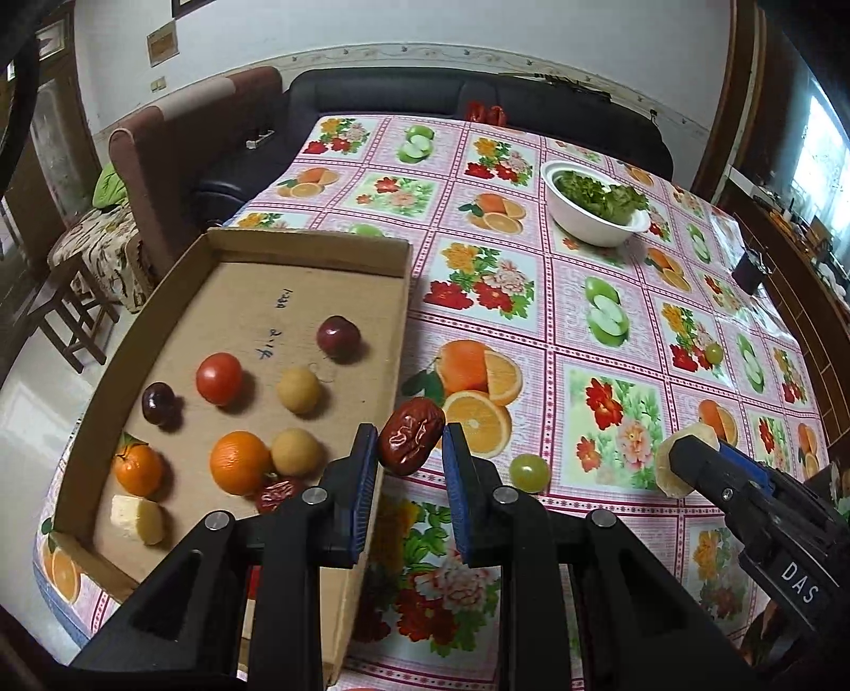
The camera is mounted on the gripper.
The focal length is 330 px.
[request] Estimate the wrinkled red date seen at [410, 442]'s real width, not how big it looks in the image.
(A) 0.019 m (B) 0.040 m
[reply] A
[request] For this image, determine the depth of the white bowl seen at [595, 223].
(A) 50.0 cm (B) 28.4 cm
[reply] B
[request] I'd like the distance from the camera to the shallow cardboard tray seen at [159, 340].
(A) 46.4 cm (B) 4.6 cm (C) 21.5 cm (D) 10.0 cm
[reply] C
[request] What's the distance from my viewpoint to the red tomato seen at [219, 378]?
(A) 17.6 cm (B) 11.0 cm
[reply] A
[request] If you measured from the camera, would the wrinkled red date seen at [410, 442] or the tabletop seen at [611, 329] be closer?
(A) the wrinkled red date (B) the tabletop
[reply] A
